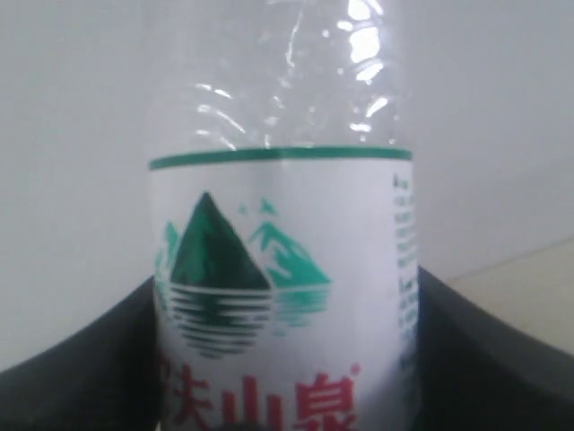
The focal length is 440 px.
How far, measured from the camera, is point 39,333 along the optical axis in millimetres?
510

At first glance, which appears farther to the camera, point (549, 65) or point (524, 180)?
point (524, 180)

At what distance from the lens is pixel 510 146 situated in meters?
0.480

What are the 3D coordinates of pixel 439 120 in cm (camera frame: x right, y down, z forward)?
(15.3, -7.4, 43.9)

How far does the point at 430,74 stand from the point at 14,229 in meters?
0.413

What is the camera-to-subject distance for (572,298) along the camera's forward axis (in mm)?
518

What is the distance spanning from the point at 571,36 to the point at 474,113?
0.333ft

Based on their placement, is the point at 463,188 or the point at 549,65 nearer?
the point at 549,65

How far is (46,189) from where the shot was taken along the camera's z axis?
405 millimetres

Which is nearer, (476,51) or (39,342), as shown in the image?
(476,51)

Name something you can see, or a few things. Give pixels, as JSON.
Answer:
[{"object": "green-edged white label", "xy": [282, 233]}]

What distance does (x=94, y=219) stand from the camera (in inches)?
17.13

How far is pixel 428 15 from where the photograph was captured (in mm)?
371

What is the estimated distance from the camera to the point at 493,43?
15.32 inches

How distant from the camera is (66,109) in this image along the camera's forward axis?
0.362m

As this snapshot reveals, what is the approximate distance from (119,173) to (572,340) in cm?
49.7

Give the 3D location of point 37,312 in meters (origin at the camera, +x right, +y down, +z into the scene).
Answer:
(-0.274, 0.128, 0.492)

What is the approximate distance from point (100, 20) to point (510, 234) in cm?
50.6
